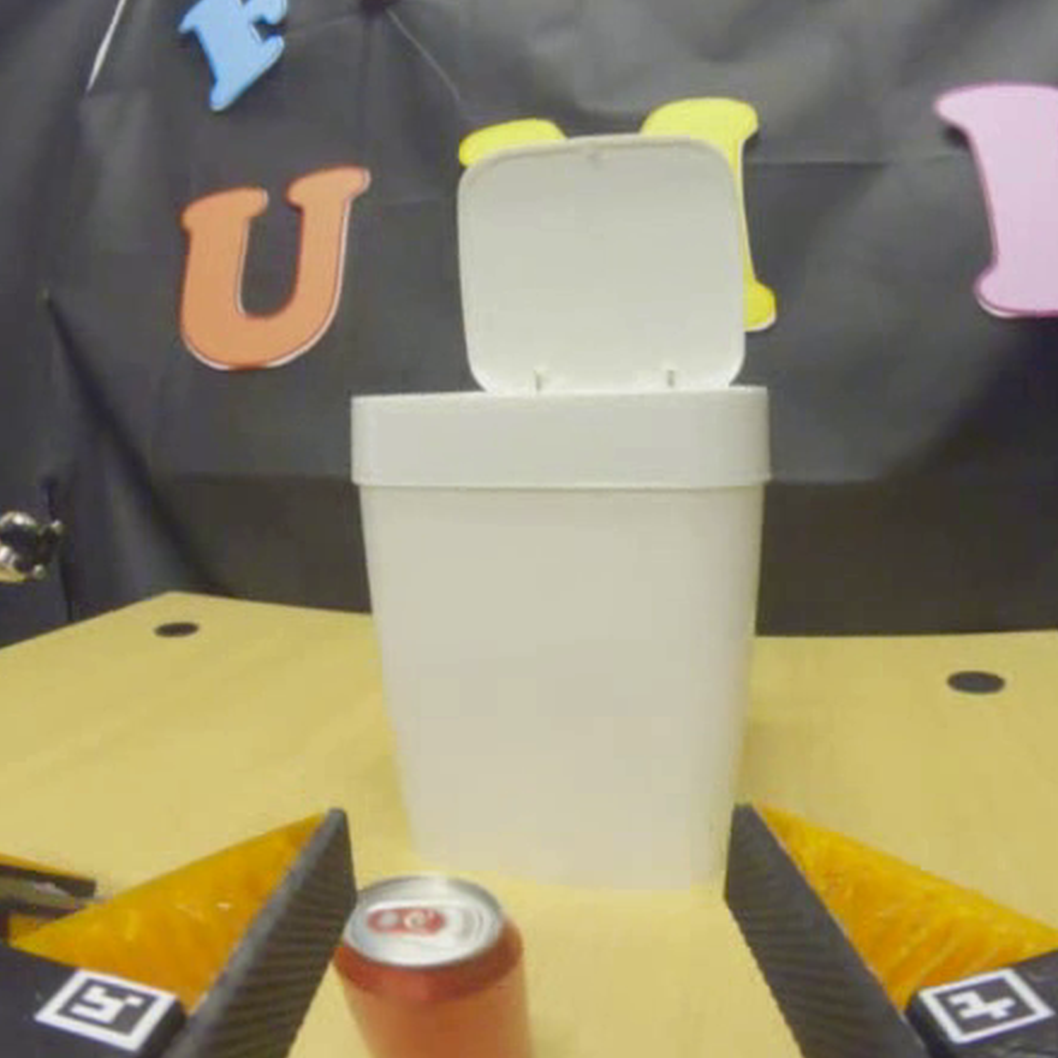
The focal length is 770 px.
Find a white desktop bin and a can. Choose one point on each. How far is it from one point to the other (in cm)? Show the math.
White desktop bin: pixel (563, 486), depth ≈ 33.1 cm
Can: pixel (467, 1015), depth ≈ 17.8 cm
Gap across the image ≈ 18.3 cm
Depth gap = 33.1 - 17.8 = 15.3 cm
Distance = sqrt(gap across the image^2 + depth gap^2) = sqrt(18.3^2 + 15.3^2) = 23.9 cm
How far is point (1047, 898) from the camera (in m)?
0.29
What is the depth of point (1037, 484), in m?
0.68
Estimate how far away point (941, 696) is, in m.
0.59
